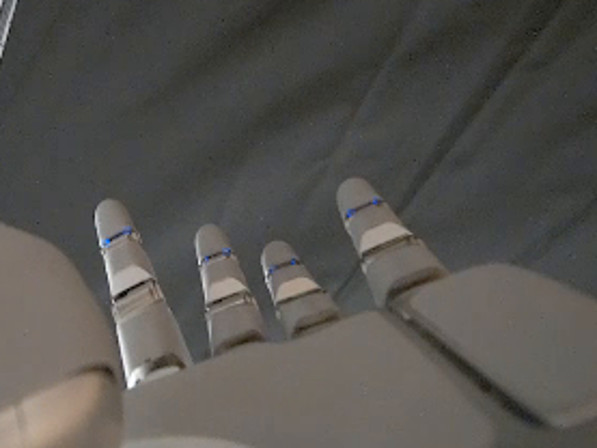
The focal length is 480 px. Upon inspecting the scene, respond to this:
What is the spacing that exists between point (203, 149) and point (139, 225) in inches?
6.11

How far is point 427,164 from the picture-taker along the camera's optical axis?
504 millimetres

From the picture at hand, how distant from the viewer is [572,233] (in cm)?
46.7

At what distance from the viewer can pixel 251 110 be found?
574 mm

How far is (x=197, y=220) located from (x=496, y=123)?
335 millimetres

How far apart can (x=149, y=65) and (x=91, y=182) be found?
20.2cm

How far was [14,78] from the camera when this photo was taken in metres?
0.793

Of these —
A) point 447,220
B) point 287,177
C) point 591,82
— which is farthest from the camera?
point 287,177

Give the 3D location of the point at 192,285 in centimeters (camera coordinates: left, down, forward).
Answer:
(14.3, 7.7, 64.1)

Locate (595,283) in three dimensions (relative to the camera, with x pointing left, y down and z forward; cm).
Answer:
(-22.0, 4.3, 46.5)

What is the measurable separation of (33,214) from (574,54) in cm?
77.1

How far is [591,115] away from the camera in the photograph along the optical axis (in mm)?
453

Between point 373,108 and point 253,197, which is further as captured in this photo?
point 253,197

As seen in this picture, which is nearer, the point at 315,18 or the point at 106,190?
the point at 315,18

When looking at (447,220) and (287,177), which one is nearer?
(447,220)

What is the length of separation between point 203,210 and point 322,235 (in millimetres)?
161

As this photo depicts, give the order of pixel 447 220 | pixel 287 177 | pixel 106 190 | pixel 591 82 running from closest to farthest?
pixel 591 82
pixel 447 220
pixel 287 177
pixel 106 190

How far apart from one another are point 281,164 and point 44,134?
0.468 m

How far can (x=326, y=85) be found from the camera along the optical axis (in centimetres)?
53.3

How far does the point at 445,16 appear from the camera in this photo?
0.483 meters

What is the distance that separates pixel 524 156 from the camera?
0.473 metres

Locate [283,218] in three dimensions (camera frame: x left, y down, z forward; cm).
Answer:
(2.2, -0.6, 57.3)

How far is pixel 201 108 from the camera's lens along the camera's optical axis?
60.6 cm
